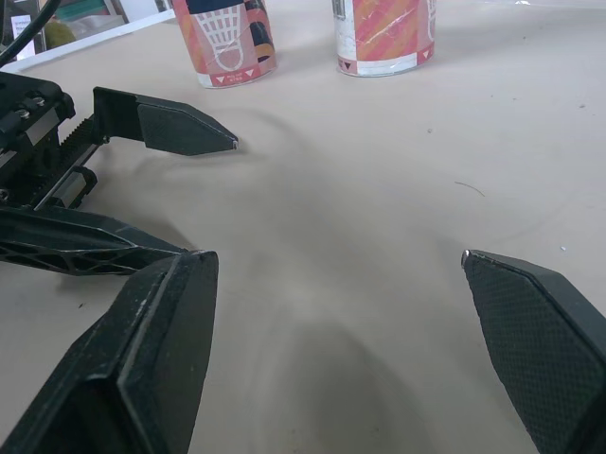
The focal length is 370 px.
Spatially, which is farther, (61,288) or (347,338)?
(61,288)

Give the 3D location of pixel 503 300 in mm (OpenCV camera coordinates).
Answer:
(44, 16, 81)

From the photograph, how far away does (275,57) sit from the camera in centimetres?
29.8

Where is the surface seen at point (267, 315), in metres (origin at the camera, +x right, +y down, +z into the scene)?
(-0.011, 0.027, 0.116)

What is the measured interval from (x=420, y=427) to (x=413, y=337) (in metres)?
0.023

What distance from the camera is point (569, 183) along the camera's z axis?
0.135 m

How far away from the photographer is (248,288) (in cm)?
12.6

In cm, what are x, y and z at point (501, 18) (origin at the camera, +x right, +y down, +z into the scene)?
(15.6, -16.6, 28.8)

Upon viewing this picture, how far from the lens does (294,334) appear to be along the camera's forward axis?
4.31 inches

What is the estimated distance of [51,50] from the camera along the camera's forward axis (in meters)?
0.581

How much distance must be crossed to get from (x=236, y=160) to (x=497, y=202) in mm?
125

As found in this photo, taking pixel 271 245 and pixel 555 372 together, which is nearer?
pixel 555 372

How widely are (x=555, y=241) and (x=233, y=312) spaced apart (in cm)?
10.5

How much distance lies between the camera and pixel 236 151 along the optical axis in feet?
0.663

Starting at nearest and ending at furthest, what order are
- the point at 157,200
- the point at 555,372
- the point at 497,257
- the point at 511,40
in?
the point at 555,372 < the point at 497,257 < the point at 157,200 < the point at 511,40

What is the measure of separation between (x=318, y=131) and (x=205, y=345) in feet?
0.473

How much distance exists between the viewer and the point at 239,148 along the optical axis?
0.671 feet

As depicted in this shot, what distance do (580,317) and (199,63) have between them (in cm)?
28.7

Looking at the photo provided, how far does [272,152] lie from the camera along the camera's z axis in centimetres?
19.4

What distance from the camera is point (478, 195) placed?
13.9cm

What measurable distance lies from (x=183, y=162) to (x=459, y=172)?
0.142m

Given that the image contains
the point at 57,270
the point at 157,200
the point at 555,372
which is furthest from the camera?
the point at 157,200
